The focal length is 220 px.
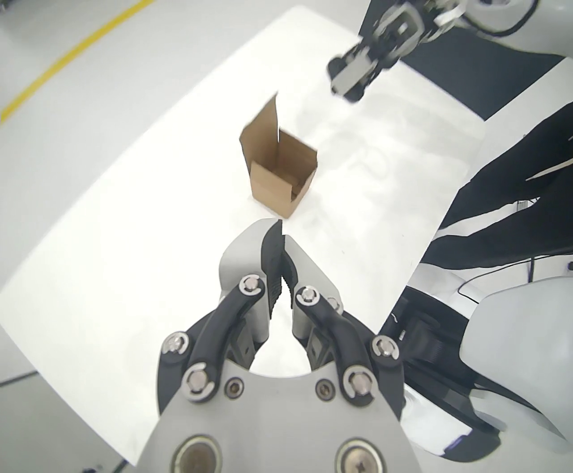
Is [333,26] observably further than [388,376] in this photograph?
Yes

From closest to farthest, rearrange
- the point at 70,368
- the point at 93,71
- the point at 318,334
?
the point at 318,334
the point at 70,368
the point at 93,71

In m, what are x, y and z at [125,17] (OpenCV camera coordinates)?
(-1.083, -1.557, 1.330)

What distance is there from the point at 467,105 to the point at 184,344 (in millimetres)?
1451

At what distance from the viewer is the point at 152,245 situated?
15.13 inches

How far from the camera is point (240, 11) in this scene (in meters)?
1.41

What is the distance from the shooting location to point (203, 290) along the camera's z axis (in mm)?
372

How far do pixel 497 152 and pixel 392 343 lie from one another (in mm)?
1969

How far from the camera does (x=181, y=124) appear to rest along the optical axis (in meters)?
0.44

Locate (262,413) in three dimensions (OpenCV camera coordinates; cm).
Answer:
(-0.4, 4.5, 5.3)

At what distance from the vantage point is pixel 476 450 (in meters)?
0.60

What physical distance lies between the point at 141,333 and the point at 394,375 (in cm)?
40.4

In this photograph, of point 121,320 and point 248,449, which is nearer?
point 248,449

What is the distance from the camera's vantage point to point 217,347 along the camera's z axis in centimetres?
6.6

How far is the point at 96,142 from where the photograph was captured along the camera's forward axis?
1122 mm

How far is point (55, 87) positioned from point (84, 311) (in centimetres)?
172.4

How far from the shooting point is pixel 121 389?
32.2 centimetres

